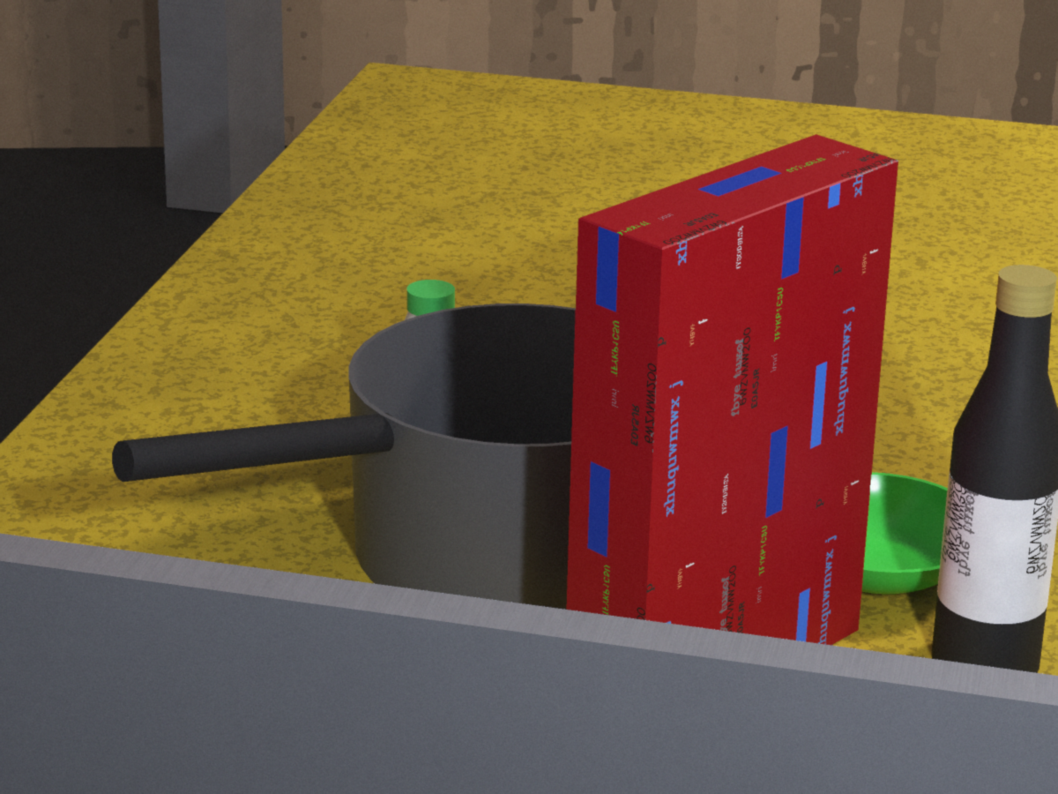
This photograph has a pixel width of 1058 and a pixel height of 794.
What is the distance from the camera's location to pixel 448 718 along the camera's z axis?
0.943 m

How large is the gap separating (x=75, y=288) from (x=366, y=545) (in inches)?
98.65

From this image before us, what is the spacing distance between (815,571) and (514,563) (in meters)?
0.168

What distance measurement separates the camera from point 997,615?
1.389 meters

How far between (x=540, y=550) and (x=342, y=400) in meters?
0.327

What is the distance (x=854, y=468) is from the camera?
1.403 m

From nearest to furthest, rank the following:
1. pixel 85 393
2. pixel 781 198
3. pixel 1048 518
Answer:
pixel 781 198 < pixel 1048 518 < pixel 85 393

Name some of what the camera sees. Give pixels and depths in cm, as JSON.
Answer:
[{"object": "box", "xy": [732, 394], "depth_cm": 129.9}, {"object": "pot", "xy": [428, 479], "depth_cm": 143.1}]

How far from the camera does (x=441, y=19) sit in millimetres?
4450

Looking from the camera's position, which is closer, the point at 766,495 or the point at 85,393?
the point at 766,495

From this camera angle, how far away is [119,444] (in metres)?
1.337

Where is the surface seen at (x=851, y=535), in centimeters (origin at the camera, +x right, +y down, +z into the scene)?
(17.8, 7.6, 142.2)

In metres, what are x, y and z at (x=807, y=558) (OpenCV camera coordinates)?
(0.151, 0.088, 1.398)

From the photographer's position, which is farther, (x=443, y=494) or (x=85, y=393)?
(x=85, y=393)

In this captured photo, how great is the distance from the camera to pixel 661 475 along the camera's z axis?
127.8 centimetres

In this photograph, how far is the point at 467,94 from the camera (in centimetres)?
231.2

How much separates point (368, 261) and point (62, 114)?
2638 mm

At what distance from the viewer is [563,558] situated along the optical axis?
4.731 ft
